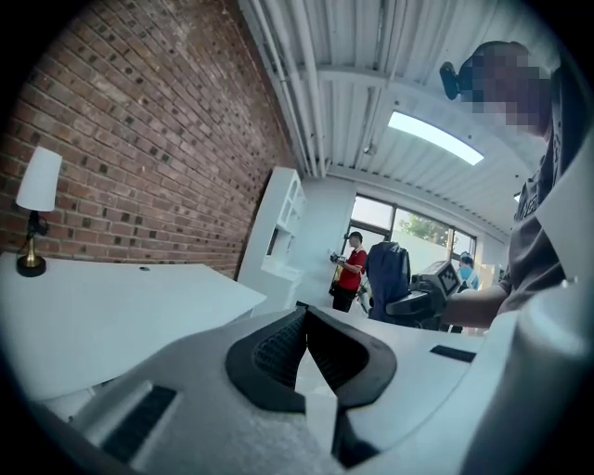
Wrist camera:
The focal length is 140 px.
Question: Which is at a greater distance from the camera, the spot at pixel (282,236) or the spot at pixel (419,246)?
Answer: The more distant is the spot at pixel (419,246).

Question: I want to know how far the spot at pixel (413,301) is from the camera.
Answer: 0.20 metres from the camera.

Question: Guess how far the spot at pixel (277,296) is from the lens.
Answer: About 1.36 metres from the camera.

